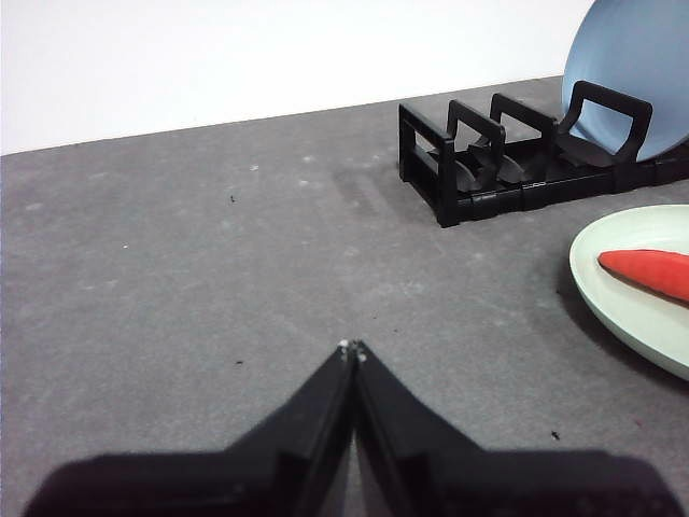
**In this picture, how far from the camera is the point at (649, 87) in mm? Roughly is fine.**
469 millimetres.

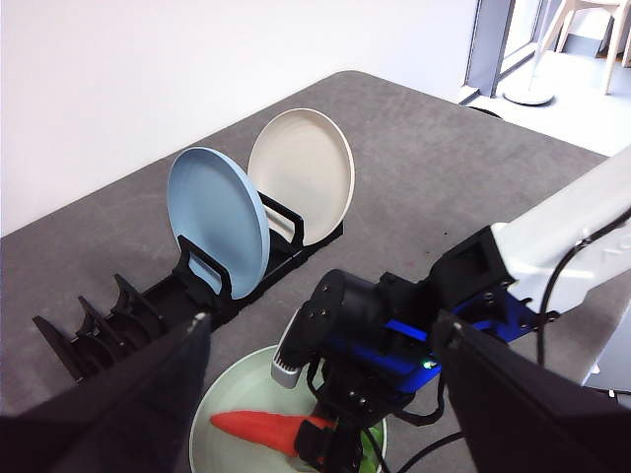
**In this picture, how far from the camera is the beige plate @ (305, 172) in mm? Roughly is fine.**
679 millimetres.

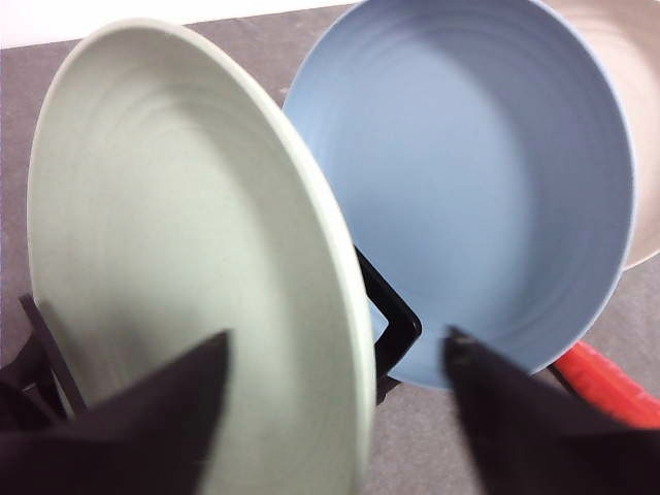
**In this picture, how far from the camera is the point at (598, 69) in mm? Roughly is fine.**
174 millimetres.

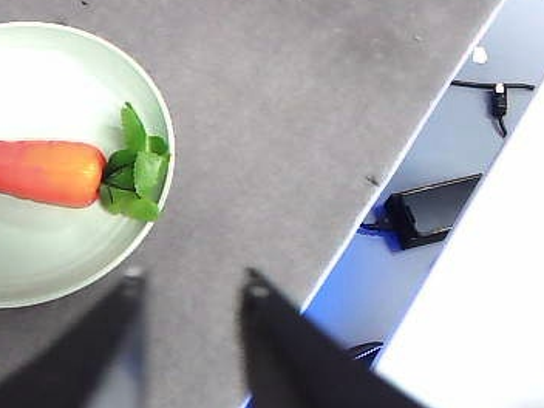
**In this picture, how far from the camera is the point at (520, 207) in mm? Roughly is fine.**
477 millimetres.

